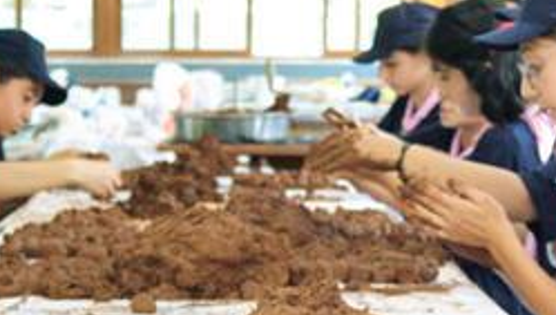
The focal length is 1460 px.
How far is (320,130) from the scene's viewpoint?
8087 mm

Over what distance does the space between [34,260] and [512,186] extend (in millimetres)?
1087

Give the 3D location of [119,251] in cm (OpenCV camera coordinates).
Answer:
(-31, 19, 290)

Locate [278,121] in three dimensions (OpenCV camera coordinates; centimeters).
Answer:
(0, -18, 713)

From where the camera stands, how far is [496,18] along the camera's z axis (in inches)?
154

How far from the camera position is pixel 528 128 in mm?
3914

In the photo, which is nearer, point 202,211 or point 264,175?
point 202,211

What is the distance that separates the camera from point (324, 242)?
10.5 feet

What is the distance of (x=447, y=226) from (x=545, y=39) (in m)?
0.42

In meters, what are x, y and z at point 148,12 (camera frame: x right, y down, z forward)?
(-1.40, -1.57, 15.70)

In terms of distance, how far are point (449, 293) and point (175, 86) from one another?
25.1ft

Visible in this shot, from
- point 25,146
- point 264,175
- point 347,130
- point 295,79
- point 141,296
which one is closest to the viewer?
point 141,296

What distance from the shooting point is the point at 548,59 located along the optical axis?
286cm

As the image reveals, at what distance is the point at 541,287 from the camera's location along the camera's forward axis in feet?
8.78

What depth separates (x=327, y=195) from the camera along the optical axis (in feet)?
14.9

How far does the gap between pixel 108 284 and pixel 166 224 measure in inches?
10.9

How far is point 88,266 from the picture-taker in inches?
110

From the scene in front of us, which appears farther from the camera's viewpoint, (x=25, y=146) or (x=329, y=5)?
(x=329, y=5)

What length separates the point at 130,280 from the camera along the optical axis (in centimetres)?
276

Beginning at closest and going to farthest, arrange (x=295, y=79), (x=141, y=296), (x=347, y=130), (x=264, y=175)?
(x=141, y=296) < (x=347, y=130) < (x=264, y=175) < (x=295, y=79)

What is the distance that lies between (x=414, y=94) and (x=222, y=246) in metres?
2.62

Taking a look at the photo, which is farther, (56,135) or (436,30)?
(56,135)

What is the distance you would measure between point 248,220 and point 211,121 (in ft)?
12.1
